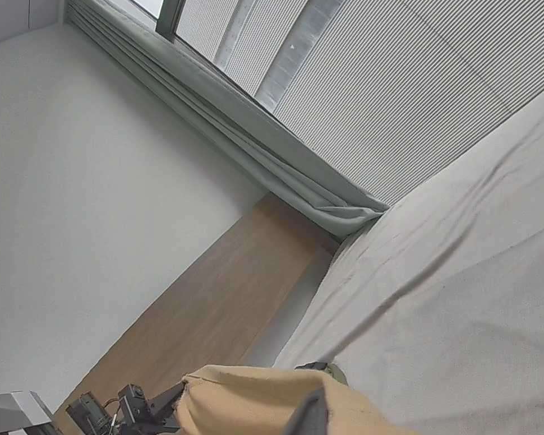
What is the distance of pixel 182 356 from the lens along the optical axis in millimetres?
969

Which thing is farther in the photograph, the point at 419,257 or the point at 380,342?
the point at 419,257

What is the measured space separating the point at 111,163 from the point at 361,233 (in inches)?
48.01

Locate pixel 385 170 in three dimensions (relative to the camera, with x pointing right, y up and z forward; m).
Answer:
(0.527, 0.230, 1.290)

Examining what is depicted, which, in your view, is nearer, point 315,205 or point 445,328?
point 445,328

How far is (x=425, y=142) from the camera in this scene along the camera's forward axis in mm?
1119

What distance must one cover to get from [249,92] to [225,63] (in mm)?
209

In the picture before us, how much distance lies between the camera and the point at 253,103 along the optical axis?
1345 millimetres

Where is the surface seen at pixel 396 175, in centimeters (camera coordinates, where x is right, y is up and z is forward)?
(57.6, 20.3, 127.1)

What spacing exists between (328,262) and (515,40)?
125.3cm

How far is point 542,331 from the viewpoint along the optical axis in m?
0.230

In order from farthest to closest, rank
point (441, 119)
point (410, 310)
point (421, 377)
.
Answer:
point (441, 119) → point (410, 310) → point (421, 377)

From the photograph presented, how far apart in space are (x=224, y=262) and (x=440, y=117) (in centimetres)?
108.8

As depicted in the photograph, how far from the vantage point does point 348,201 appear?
132.5 centimetres

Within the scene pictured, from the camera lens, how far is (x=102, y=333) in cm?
94.8

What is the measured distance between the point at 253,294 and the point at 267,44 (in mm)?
1137

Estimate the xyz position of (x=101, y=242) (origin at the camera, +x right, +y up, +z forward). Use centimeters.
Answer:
(-69.6, -9.1, 112.2)

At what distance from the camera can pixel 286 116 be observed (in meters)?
1.432

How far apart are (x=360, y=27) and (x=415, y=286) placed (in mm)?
1026

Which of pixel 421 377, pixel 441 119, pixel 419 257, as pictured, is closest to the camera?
pixel 421 377

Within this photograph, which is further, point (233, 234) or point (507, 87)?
point (233, 234)

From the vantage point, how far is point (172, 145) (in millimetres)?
1492

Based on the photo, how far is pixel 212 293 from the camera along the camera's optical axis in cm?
114.1
